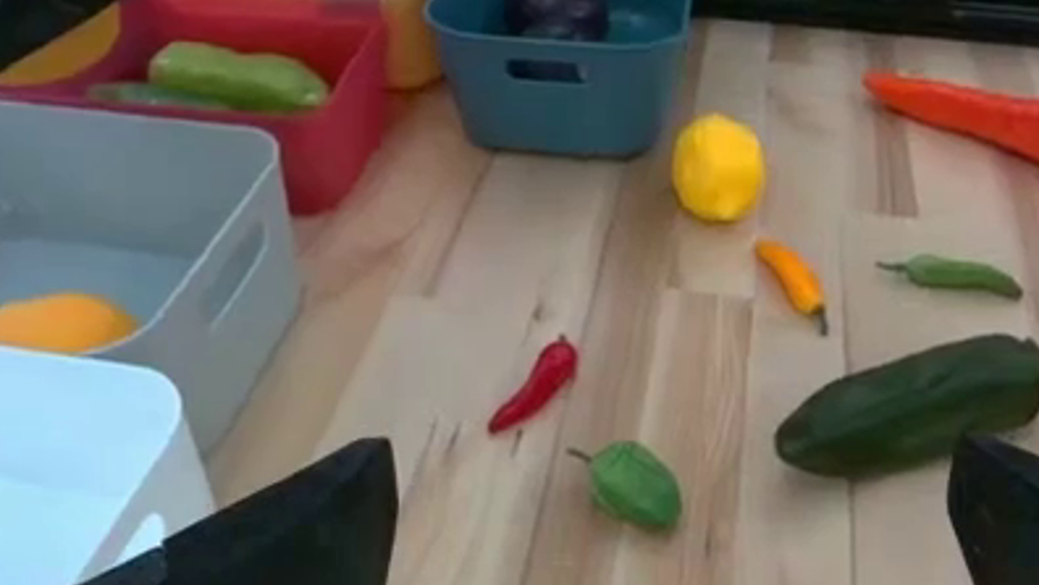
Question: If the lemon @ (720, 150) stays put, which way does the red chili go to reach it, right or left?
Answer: Right

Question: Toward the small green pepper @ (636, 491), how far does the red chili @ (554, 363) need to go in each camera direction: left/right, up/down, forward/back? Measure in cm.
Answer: Right 3.3 centimetres / down 4.6 centimetres / back 5.7 centimetres

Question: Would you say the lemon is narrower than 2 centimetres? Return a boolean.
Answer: False

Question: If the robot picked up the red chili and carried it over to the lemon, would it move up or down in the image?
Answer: Up

